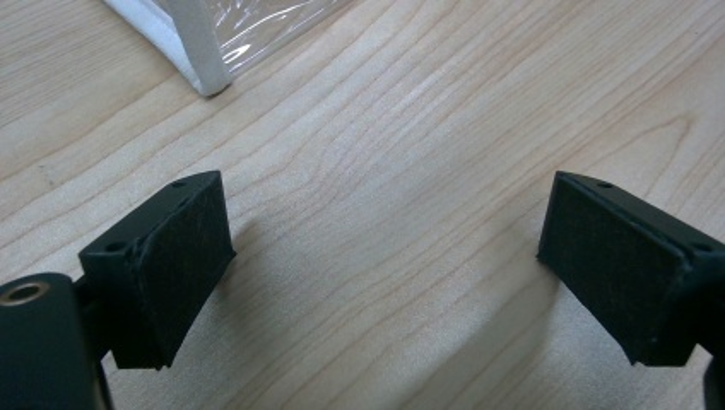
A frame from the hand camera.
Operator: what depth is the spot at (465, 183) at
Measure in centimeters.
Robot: 11.0
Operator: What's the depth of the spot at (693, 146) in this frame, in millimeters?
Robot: 117
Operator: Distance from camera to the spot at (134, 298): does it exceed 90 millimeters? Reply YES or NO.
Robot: NO
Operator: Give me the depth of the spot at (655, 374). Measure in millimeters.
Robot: 91
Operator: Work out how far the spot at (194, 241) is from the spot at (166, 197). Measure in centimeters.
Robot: 1.1
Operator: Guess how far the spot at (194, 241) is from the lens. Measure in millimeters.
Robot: 77
